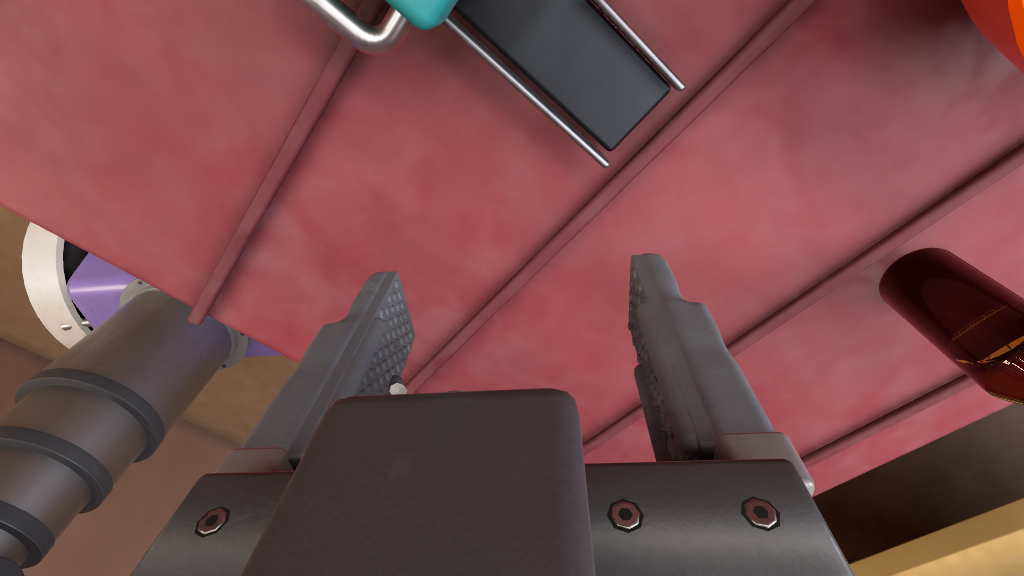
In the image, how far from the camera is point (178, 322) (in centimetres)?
66.2

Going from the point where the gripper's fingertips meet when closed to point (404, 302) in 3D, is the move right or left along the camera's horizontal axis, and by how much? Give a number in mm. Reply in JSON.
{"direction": "left", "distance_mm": 38}

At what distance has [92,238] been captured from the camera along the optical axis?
0.312m

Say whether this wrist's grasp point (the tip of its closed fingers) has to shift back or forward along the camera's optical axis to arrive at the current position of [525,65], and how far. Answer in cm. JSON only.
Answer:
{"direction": "forward", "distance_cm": 7.1}

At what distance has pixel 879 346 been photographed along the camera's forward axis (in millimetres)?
344

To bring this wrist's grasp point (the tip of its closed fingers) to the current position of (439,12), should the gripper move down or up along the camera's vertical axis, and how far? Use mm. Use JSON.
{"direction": "up", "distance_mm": 107}

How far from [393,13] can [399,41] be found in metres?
0.011

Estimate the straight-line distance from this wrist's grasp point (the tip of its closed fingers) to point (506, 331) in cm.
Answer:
19.0

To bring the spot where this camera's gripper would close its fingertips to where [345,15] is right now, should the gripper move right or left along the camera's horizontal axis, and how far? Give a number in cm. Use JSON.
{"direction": "left", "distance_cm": 7.2}

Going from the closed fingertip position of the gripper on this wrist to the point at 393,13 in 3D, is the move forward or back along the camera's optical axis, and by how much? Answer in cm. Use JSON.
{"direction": "forward", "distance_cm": 3.6}

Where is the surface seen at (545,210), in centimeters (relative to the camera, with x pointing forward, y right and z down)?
(29.1, 2.1, -4.9)

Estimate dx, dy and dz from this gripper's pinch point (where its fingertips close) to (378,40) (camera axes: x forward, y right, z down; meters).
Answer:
(0.041, -0.059, -0.110)

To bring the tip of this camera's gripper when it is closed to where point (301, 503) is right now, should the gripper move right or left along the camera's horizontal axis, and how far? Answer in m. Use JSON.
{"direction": "left", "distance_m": 0.022}

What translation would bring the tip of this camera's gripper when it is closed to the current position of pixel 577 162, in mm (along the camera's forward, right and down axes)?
(115, 38, -78)

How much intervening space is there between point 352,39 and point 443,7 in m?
0.051

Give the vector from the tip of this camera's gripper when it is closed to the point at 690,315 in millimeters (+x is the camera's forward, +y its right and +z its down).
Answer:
(-43, 43, 4)

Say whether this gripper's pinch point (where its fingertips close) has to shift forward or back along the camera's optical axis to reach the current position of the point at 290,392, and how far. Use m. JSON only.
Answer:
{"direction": "back", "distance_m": 0.052}

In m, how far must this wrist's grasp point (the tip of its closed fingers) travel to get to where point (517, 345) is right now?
0.199

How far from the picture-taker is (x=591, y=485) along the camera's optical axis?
0.068 meters
